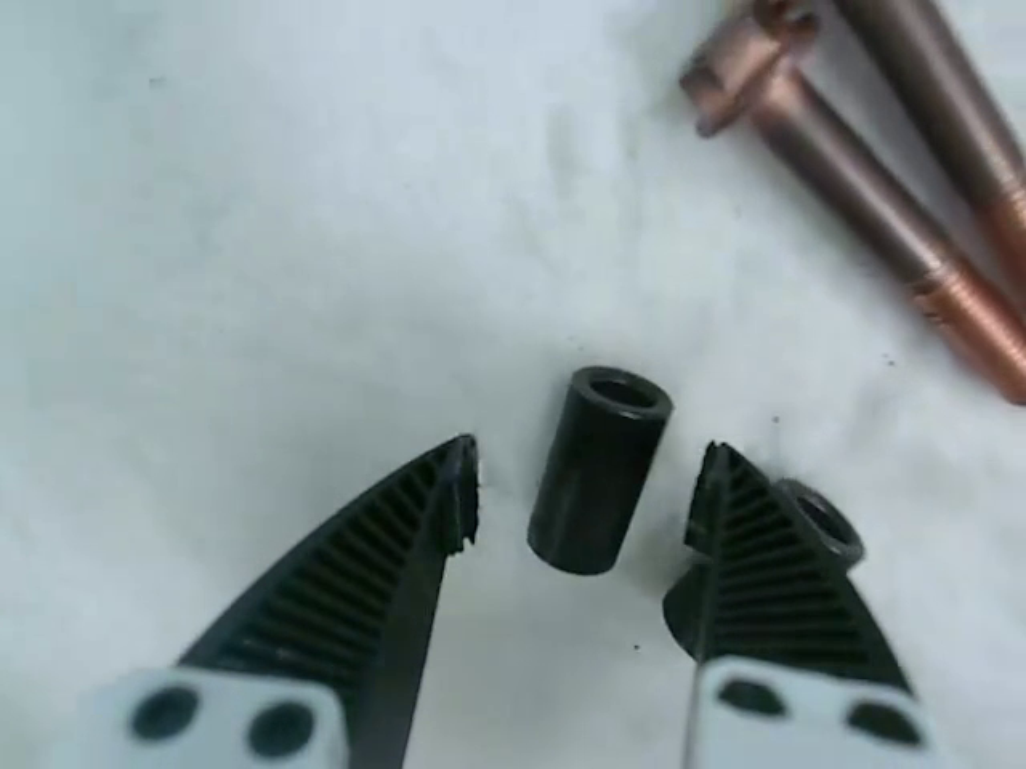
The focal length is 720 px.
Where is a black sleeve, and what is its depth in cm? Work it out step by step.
Position in the image: (597, 468)
Endpoints: (558, 568), (629, 372)
Apparent size = √((629 − 558)² + (568 − 372)²) = 208 px
Real size ≈ 4.3 cm
Distance from the camera = focal length × real size / apparent size = 720 × 4.3 / 208 = 14.9 cm
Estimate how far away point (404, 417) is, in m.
0.162
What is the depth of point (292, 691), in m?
0.076
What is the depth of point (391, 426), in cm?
16.4
